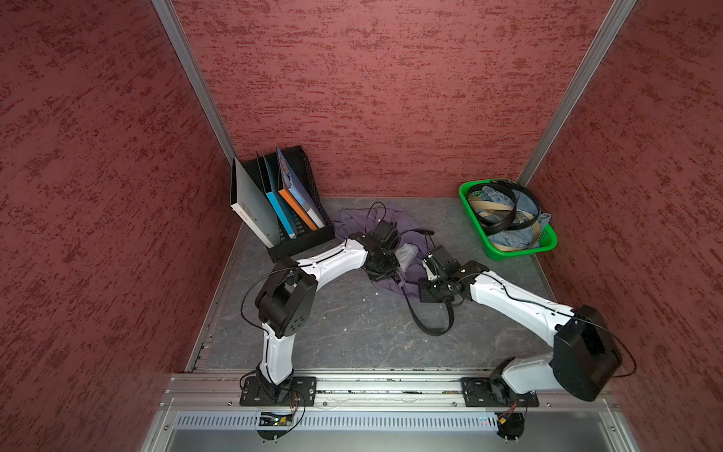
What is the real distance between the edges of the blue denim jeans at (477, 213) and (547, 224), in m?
0.25
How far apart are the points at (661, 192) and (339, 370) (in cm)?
93.6
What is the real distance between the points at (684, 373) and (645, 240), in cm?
29.2
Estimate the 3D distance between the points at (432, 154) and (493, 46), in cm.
39.4
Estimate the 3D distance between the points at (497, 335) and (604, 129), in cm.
68.9
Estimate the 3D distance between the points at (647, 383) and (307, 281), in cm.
85.8
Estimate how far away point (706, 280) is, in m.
0.55
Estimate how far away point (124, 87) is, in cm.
61.9
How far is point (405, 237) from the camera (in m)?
0.98
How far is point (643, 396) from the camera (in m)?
0.68
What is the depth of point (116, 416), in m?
0.61
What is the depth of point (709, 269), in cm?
54.5
